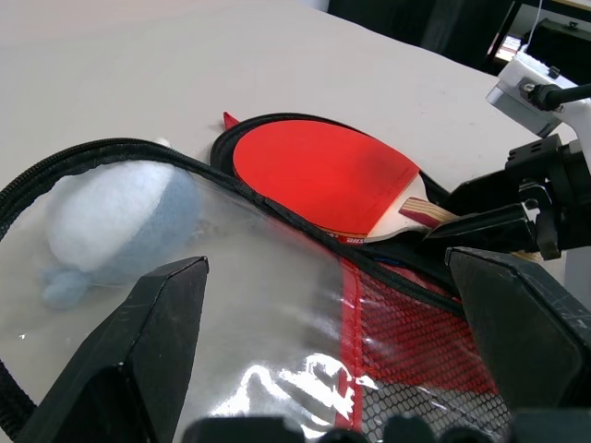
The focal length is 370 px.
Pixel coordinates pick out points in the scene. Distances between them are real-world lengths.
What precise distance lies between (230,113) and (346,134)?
11.3 centimetres

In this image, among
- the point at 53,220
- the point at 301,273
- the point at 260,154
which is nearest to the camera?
the point at 53,220

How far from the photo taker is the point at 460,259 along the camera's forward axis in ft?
0.33

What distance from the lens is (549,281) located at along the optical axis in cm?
7.2

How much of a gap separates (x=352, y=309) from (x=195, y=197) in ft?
0.34

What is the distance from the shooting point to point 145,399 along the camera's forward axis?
0.06 m

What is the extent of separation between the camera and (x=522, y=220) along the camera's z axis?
190mm

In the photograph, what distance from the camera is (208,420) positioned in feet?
0.17

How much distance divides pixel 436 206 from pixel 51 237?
0.24 m

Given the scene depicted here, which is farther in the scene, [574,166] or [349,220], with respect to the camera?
[349,220]

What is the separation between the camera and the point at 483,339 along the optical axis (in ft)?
0.28

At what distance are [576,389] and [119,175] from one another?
0.18 metres

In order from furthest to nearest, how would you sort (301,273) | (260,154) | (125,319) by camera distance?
(260,154)
(301,273)
(125,319)

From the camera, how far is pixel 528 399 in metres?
0.07

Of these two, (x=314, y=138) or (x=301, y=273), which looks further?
(x=314, y=138)

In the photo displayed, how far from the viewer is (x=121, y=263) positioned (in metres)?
0.17

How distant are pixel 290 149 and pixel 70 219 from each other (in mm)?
184

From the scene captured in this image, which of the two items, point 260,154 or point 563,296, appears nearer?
point 563,296

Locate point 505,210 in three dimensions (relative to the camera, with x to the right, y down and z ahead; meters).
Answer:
(0.117, -0.007, 0.201)

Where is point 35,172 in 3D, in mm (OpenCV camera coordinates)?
(-93, -18, 129)

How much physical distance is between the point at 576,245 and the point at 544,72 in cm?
9.8

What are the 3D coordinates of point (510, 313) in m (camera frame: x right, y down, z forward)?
(0.044, 0.019, 0.075)

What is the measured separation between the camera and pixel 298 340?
19.3 centimetres
